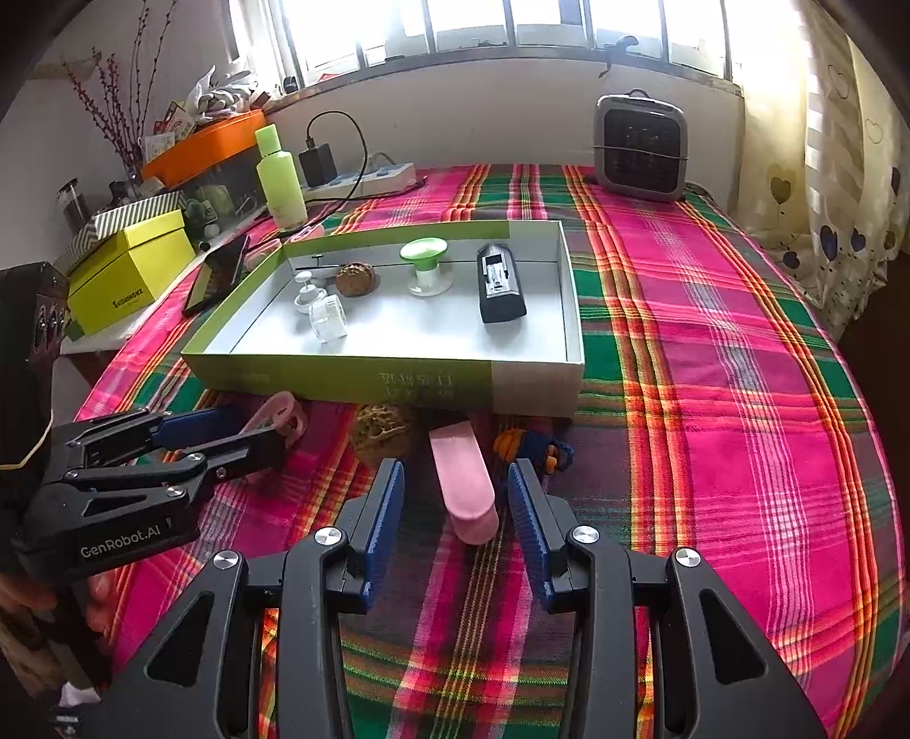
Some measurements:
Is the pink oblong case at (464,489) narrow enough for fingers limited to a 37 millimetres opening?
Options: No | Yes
Yes
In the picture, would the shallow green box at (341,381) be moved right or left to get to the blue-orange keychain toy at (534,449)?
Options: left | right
right
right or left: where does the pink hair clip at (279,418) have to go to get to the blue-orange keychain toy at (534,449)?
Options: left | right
right
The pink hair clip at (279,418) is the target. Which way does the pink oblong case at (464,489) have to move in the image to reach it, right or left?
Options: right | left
left
